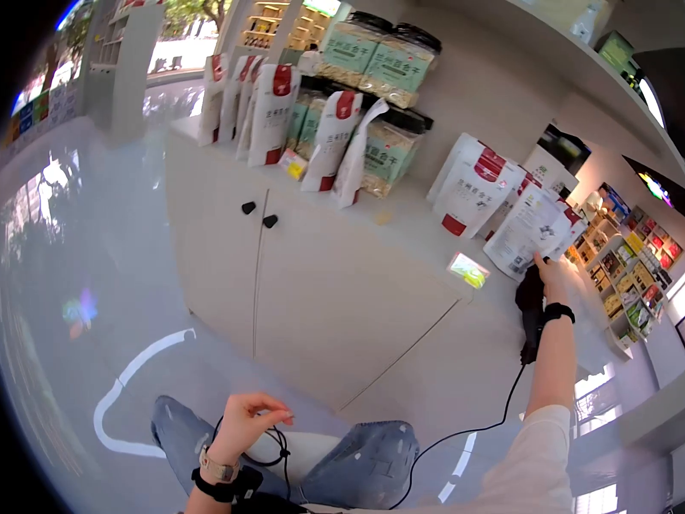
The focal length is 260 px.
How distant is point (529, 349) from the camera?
35.4 centimetres

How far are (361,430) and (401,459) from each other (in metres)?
0.159

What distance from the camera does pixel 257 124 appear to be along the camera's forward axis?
16.31 inches

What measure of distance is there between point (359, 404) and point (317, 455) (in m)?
0.251

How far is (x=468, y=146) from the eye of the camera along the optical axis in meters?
0.482

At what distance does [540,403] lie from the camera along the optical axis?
0.246 m

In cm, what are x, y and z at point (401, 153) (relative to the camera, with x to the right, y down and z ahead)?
(10.9, -20.2, 47.7)

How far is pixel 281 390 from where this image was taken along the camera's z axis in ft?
3.140

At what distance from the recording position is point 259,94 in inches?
14.64

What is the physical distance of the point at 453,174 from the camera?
1.687ft

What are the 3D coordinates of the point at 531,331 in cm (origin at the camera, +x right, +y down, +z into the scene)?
(33.3, 13.6, 36.8)

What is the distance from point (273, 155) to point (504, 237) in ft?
1.706

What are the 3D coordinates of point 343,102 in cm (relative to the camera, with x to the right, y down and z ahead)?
(-0.8, -26.3, 39.7)

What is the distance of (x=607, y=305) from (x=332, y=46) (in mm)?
4345

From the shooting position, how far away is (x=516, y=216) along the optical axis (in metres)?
0.467

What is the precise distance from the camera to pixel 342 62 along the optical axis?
46.5 cm
